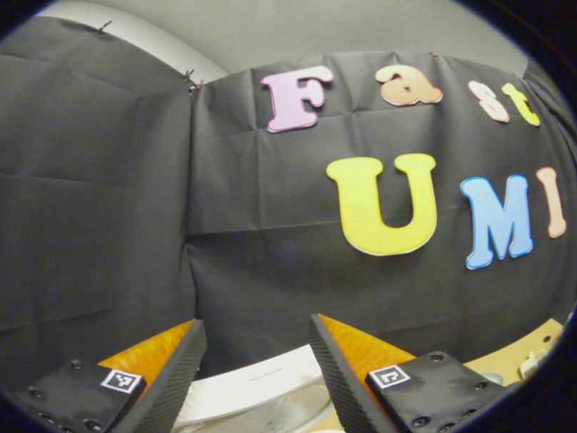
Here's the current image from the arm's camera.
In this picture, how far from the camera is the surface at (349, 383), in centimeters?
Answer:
Approximately 6.8 centimeters.
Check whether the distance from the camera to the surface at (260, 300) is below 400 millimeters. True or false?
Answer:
False.
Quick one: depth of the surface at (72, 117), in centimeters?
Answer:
Approximately 36.7 centimeters.
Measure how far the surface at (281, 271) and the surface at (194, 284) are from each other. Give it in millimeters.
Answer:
Approximately 337 millimeters.
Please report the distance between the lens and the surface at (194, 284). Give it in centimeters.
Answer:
Approximately 75.1 centimeters.
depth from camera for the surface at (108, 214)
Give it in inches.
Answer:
Approximately 19.7 inches.
